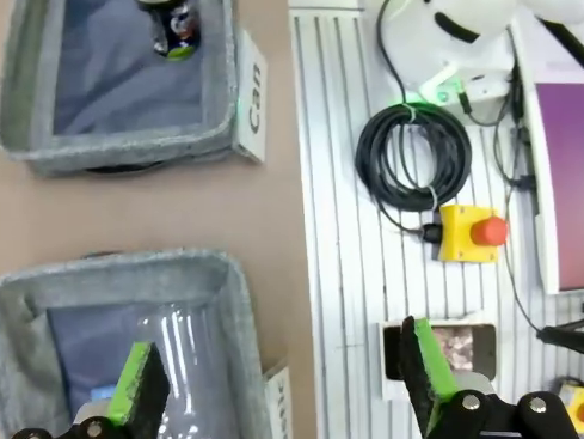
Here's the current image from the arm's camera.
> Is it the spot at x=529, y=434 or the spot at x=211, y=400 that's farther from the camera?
the spot at x=211, y=400
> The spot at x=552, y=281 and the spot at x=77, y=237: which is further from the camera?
the spot at x=552, y=281
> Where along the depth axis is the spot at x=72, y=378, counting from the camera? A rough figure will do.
37 centimetres
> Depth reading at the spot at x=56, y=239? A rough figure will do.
39 centimetres
